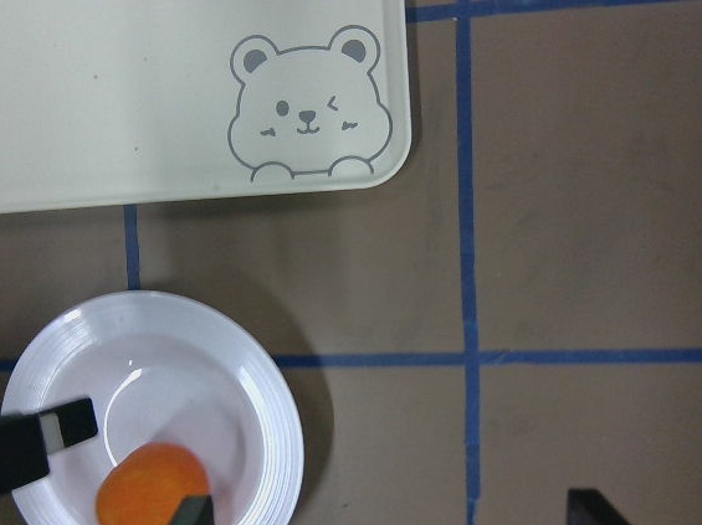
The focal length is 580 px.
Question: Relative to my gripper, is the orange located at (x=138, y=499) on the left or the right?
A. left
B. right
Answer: A. left

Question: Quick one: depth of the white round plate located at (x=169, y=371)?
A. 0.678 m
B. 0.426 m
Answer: B. 0.426 m

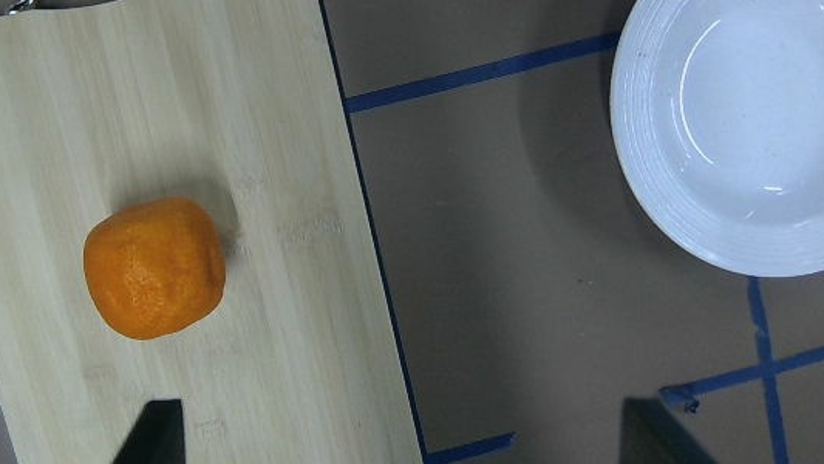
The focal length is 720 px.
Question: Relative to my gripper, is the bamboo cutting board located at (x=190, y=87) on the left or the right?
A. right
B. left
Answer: B. left

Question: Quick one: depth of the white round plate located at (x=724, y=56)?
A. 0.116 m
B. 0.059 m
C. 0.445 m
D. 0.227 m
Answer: C. 0.445 m

